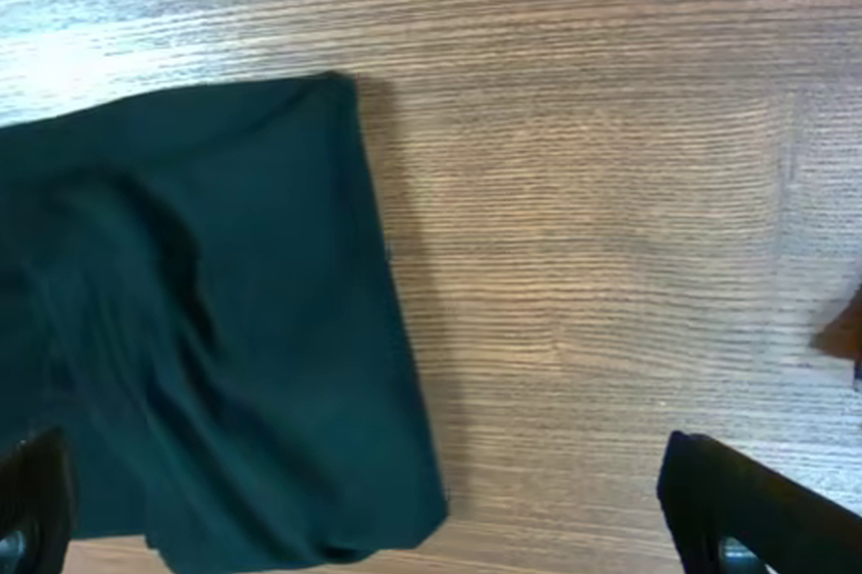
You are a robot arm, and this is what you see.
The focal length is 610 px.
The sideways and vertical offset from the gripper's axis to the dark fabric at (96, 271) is 0.12 metres left and 0.05 metres down.
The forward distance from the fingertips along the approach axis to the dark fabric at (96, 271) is 0.15 metres.
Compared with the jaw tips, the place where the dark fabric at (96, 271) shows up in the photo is higher.
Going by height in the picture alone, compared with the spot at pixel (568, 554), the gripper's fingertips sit higher.
